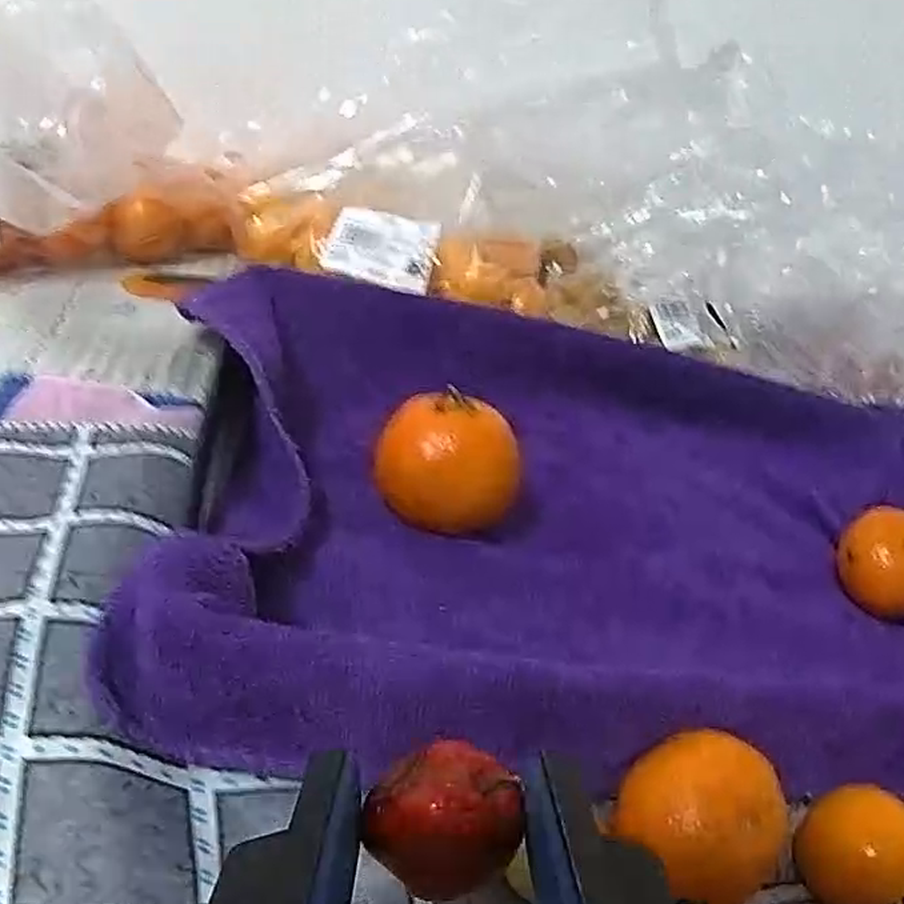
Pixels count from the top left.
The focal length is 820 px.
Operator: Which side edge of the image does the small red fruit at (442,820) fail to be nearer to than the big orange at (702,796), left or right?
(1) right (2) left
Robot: 1
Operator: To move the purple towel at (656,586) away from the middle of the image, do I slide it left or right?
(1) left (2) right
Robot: 2
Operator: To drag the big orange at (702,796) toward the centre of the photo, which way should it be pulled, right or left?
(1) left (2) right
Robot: 1
